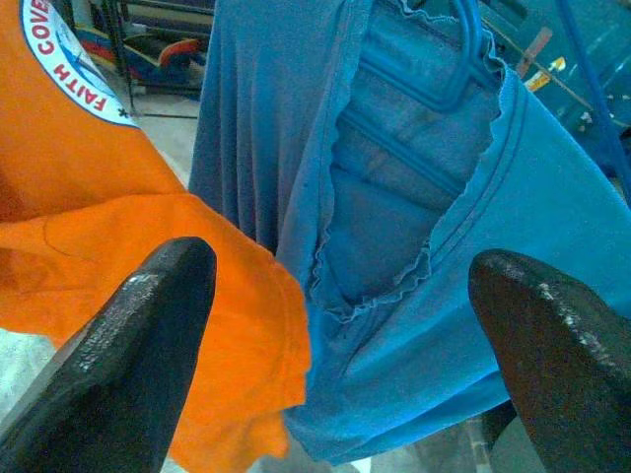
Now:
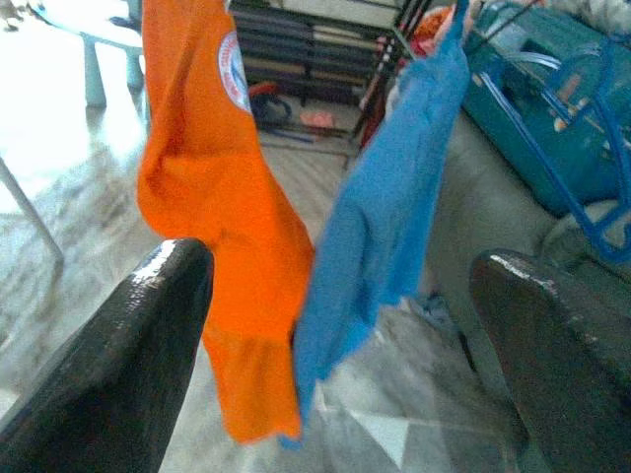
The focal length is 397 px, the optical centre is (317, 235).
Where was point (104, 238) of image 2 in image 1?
out of view
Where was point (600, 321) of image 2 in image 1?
on the gripper
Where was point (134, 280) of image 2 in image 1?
on the gripper
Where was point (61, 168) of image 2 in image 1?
out of view
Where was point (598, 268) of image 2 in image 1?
hidden
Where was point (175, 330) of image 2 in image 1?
on the gripper
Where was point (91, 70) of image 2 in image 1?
out of view
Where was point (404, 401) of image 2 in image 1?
hidden
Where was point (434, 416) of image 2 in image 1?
hidden
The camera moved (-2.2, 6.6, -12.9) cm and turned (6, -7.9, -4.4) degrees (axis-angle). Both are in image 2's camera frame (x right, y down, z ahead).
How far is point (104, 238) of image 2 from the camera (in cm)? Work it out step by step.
In image 1: out of view, so can't triangulate
Depth ≈ 102.8 cm
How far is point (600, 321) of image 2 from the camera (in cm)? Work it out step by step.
In image 1: it moves with the camera, so can't triangulate
Depth ≈ 6.5 cm
